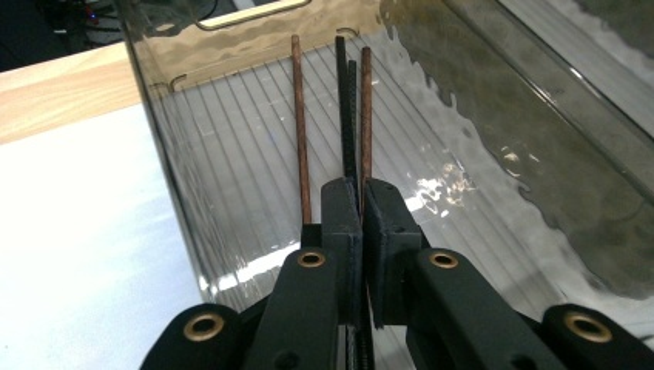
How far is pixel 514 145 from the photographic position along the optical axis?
16.5 cm

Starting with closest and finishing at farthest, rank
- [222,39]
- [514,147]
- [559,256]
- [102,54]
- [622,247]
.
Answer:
[622,247] < [514,147] < [559,256] < [222,39] < [102,54]

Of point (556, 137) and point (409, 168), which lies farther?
point (409, 168)

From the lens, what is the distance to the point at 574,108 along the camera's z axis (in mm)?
153

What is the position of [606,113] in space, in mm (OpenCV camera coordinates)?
(119, -31, 141)

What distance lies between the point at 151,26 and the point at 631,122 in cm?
25.1

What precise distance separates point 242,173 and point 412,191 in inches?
4.08

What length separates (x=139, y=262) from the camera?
179mm

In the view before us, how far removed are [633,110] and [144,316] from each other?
1.115 ft

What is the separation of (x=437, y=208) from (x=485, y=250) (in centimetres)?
3.4

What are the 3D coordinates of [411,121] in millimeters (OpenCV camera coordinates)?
(56, -43, 225)

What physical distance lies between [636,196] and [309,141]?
0.160 metres

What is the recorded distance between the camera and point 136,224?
7.41 inches

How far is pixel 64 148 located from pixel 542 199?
27.7cm

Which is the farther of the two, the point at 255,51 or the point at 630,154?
the point at 255,51

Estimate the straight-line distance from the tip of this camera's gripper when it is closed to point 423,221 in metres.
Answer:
0.092

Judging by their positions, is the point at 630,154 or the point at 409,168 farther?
the point at 409,168

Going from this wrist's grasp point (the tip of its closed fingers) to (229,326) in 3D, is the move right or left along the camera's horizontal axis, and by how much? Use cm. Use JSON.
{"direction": "left", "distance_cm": 2.6}

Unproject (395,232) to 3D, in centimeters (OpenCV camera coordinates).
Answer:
(1.6, 1.1, 7.8)

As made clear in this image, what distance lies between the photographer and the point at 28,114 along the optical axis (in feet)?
0.736

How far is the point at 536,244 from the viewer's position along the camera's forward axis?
188 millimetres

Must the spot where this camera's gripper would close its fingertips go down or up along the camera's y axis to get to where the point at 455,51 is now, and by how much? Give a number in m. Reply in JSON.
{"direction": "up", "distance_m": 0.079}

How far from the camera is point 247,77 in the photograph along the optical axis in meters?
0.240

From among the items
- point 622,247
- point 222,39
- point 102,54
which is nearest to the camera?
point 622,247

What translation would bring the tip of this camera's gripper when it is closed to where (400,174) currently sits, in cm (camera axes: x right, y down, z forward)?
(3.5, -1.4, 9.3)

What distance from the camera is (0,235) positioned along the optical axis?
18.3cm

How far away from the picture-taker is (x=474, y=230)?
0.191m
